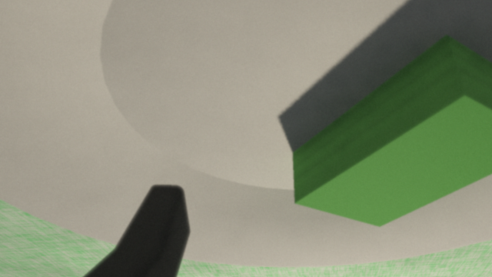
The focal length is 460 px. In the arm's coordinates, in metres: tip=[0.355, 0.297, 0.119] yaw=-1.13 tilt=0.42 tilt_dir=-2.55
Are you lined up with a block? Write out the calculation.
Block: pixel (420, 138)
Going straight down, the gripper lands at: (342, 62)
Error right in the picture ≈ 0.020 m
Error up in the picture ≈ -0.008 m
Picture right, in the arm's axes = (cos(yaw), sin(yaw)) = (cos(-1.13), sin(-1.13)) = (0.427, -0.904)
Picture up, in the arm's axes = (-sin(yaw), cos(yaw)) = (0.904, 0.427)
Move = error right × picture right + error up × picture up = 0.020 × (0.427, -0.904) + (-0.008) × (0.904, 0.427) = (0.001, -0.021) m
Target = tip + move = (0.355, 0.297) + (0.001, -0.021) = (0.356, 0.276) m
Length of the move = √(0.001² + (-0.021)²) = 0.021 m
Lined up (within 0.02 m)? 0.021 ≥ 0.02, so no
